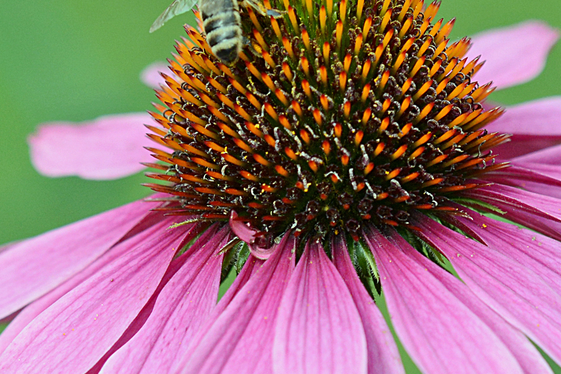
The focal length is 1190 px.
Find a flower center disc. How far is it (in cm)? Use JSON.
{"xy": [322, 106], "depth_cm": 12.4}
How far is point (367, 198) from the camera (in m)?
0.122
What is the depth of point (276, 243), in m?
0.120
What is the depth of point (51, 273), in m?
0.132
